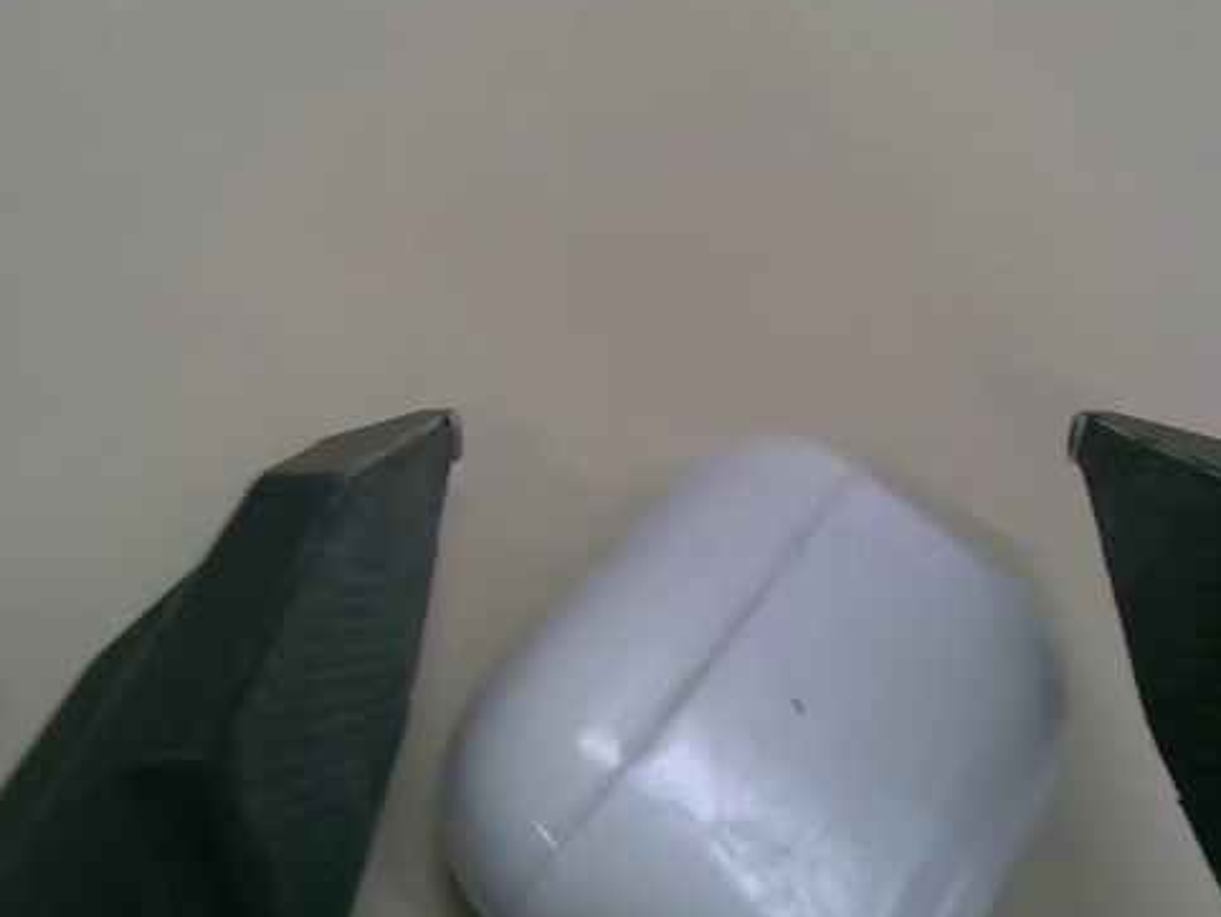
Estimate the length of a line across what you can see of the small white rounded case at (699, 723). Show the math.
Actual size ≈ 4.3 cm
Edges: (537, 631), (998, 892)
Size in pixels = sqrt((998 - 537)^2 + (892 - 631)^2) = 530 px
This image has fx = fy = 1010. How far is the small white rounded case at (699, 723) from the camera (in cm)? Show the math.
Depth = focal length * actual size / size in pixels = 1010 * 4.3 / 530 = 8.2 cm
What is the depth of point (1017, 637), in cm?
9.1
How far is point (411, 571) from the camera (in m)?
0.080
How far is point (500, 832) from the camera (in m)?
0.074
